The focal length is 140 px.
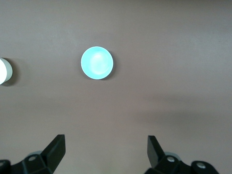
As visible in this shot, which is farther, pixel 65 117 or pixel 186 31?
pixel 65 117

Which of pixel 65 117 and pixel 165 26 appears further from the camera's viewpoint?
pixel 65 117

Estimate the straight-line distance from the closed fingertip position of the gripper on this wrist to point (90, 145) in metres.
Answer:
0.52

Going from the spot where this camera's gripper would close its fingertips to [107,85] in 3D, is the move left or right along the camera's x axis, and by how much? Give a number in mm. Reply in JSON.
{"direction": "left", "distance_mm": 28}

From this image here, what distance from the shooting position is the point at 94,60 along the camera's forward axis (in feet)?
1.82

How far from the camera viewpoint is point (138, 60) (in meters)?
0.55

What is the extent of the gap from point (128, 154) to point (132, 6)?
2.000ft

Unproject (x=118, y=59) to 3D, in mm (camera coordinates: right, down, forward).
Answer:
(7, -111, 556)

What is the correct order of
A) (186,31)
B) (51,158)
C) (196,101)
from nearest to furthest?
(51,158) → (186,31) → (196,101)

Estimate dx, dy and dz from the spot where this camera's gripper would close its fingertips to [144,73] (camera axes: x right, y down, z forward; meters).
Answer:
(0.119, -0.115, 0.398)

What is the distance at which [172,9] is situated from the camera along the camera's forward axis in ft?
1.69

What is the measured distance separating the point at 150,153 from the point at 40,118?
0.60 meters

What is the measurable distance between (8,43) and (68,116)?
385 millimetres

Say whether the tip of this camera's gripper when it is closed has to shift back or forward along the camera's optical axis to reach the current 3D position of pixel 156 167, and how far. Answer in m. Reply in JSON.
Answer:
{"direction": "back", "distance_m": 0.069}

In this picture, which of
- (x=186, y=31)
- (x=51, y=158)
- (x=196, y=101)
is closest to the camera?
(x=51, y=158)

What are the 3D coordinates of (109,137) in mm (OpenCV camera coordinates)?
(-35, 216, 615)

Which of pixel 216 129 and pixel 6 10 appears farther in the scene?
pixel 216 129

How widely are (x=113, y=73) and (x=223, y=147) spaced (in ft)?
1.88

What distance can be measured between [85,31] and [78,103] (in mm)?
295

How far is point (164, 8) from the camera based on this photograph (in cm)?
51.7

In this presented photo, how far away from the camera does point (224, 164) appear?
0.62 metres

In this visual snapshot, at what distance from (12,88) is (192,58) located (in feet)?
2.46

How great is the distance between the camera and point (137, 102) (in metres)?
0.58

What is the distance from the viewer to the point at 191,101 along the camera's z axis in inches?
22.60

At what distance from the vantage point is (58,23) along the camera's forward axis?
1.770 ft

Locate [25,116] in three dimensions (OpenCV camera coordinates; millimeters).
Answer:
(-403, 129, 613)

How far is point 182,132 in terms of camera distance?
1.965 feet
